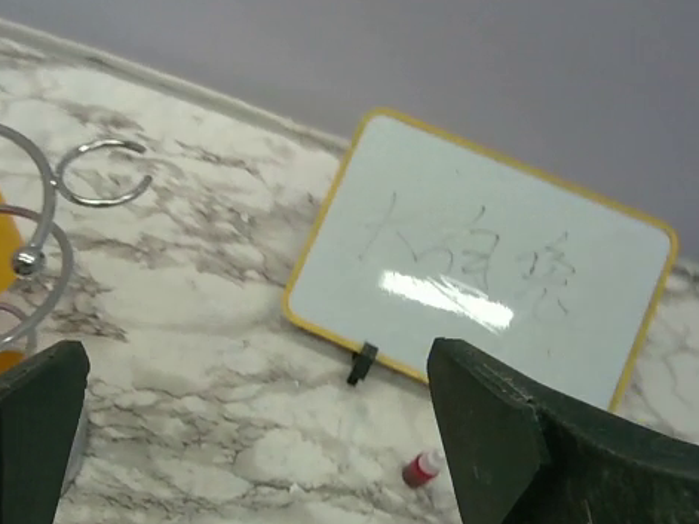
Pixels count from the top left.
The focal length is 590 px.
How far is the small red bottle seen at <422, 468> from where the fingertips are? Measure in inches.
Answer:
approx. 13.5 inches
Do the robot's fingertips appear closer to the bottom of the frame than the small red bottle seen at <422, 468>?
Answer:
no
